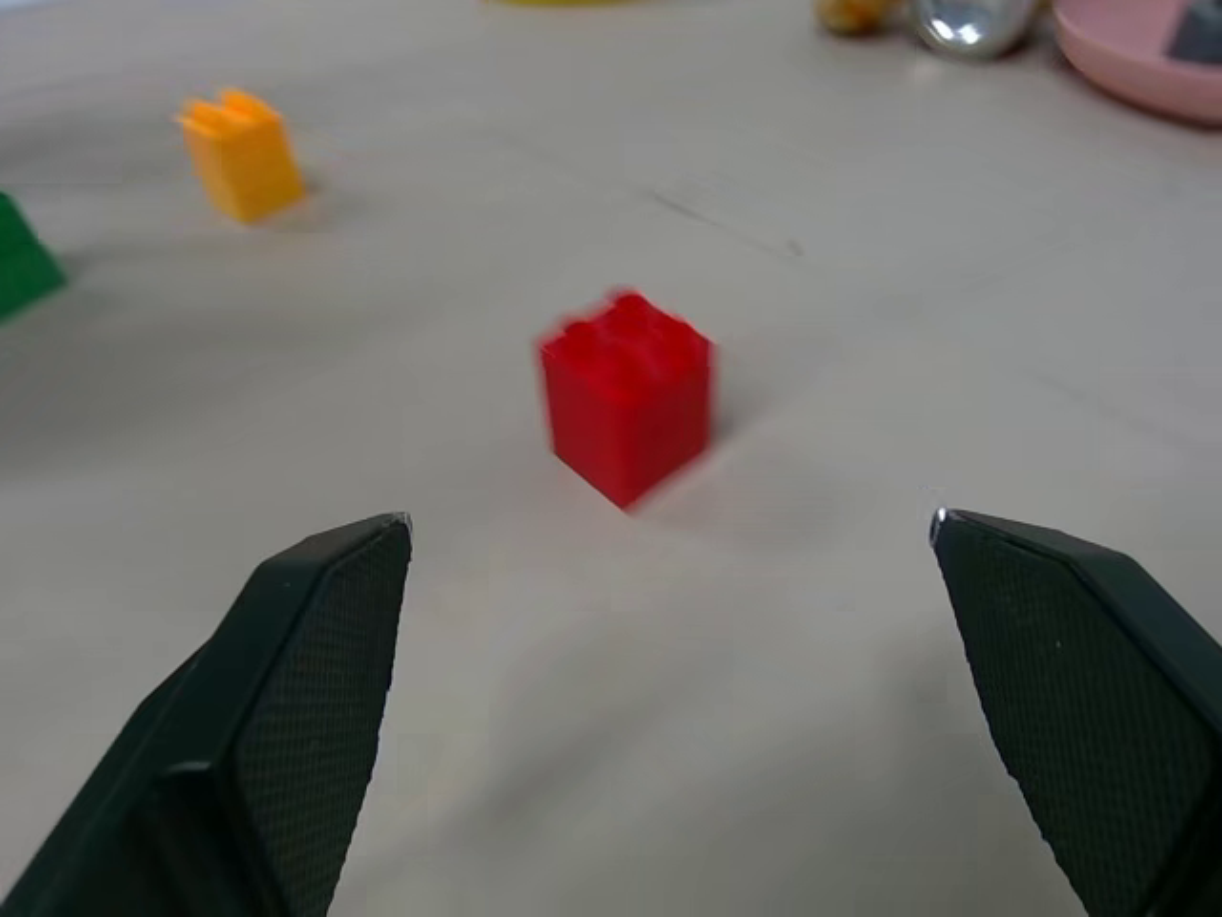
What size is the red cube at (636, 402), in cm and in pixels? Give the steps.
True size ≈ 4.7 cm
Edge pixels: (574, 318), (684, 467)
Size in the image = sqrt((684 - 574)^2 + (467 - 318)^2) = 185 px
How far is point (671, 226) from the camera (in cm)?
29.5
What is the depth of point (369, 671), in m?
0.083
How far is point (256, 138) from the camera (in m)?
0.298
